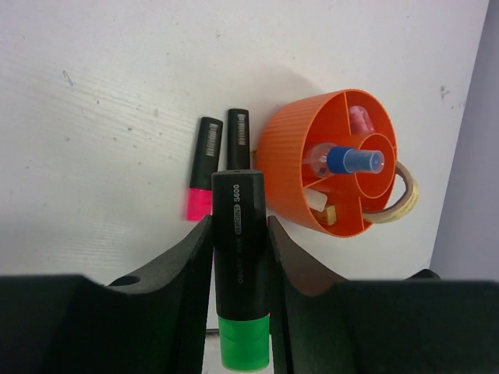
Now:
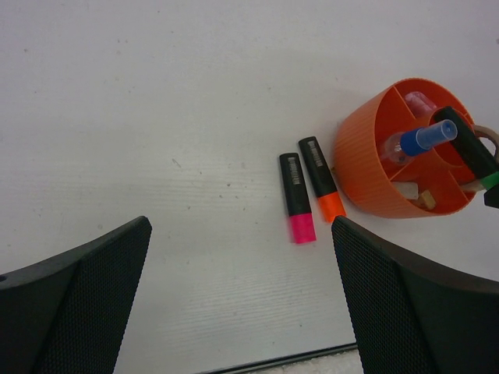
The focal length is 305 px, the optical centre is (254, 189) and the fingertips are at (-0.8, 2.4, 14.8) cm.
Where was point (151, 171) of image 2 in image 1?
[27, 75]
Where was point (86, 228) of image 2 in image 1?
out of view
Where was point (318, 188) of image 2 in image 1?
[231, 168]
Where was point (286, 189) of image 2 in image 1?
[195, 157]
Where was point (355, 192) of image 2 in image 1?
[266, 186]
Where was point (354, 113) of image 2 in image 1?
[296, 102]
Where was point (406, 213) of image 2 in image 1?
[303, 221]
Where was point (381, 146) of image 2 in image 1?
[309, 149]
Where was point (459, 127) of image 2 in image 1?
[386, 162]
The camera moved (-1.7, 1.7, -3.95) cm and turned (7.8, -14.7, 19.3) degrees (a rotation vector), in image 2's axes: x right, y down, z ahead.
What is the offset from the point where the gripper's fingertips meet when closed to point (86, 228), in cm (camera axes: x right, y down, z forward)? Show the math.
Match in image 1: out of view, so can't triangulate
Estimated depth ≈ 28.5 cm
Right of the camera ≈ -15.9 cm
Down from the camera ≈ 3.7 cm
From the fingertips = (right, down, depth) - fingertips = (-15.9, 3.7, 28.5) - (-0.8, 2.4, 14.8) = (-15.1, 1.3, 13.7) cm
If I closed now, would that point be between the fingertips? no
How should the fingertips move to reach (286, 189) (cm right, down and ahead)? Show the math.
Match in image 1: (195, 157)
Lens distortion: small
Without the rotation = (195, 157) rotated by (-7.8, 14.7, -19.3) degrees = (273, 206)
Disparity in y = 206 - 189 = 17 px
Pixels from centre = 206 - 189 = 17 px
Depth = (focal length · move down - pixels from centre · move ahead) / disparity = (305 · 1.7 - 17 · (-3.95)) / 17 = (518.5 - (-67.15)) / 17 = 585.65 / 17 = 34.4 cm
Right of the camera = (x - centre x) · depth / focal length = (286 - 254) · 34.4 / 305 = 3.6 cm
Down from the camera = (y - centre y) · depth / focal length = (189 - 189) · 34.4 / 305 = 0.0 cm
From the fingertips = (right, down, depth) - fingertips = (3.6, 0.0, 34.4) - (-0.8, 2.4, 14.8) = (4.4, -2.4, 19.6) cm
If I closed now, would that point be between the fingertips? no
